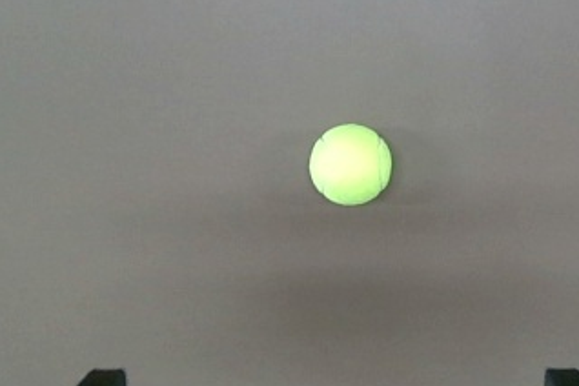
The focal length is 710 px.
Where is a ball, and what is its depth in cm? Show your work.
Location: (350, 166)
Endpoints: (308, 165), (392, 165)
Span in the image = 392 - 308 = 84 px
Physical span: about 6.7 cm
Depth = focal length * physical span / span in the image = 710 * 6.7 / 84 = 56.6 cm
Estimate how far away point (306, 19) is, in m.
0.596
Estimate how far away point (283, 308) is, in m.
0.625
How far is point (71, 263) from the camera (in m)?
0.627
